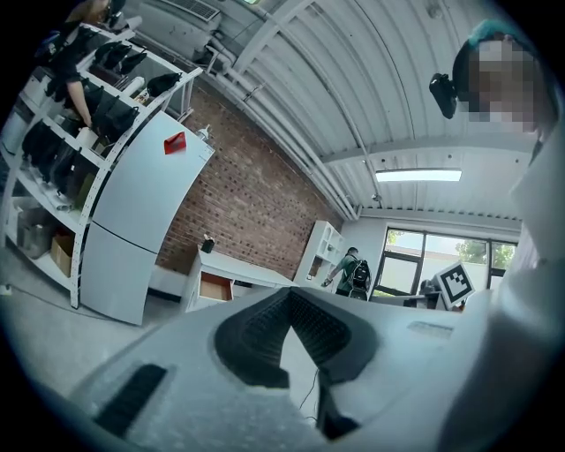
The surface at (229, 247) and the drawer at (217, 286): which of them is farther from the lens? surface at (229, 247)
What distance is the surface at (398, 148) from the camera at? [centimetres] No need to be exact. 133
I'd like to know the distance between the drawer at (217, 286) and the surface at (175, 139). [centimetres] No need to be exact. 124
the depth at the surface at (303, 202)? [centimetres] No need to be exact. 246
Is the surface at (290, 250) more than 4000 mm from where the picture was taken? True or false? false
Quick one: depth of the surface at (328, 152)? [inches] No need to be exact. 85
